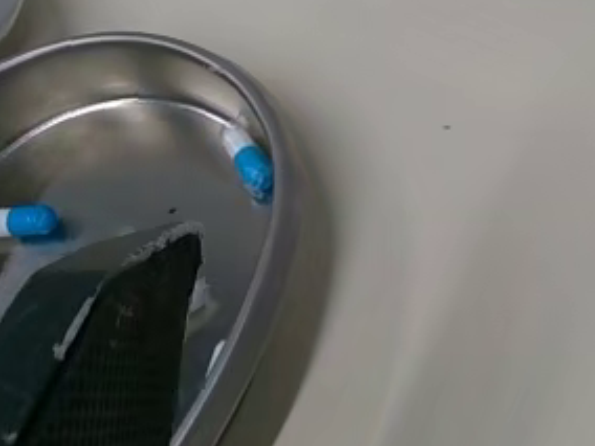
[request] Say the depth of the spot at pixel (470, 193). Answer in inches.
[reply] 7.3
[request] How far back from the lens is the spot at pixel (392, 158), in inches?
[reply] 7.8
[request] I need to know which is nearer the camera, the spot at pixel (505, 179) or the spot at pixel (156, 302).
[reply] spot at pixel (156, 302)
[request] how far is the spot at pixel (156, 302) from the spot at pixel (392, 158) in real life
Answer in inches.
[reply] 4.7
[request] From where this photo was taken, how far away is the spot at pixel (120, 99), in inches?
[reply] 8.8
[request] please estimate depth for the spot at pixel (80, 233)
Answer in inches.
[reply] 8.3
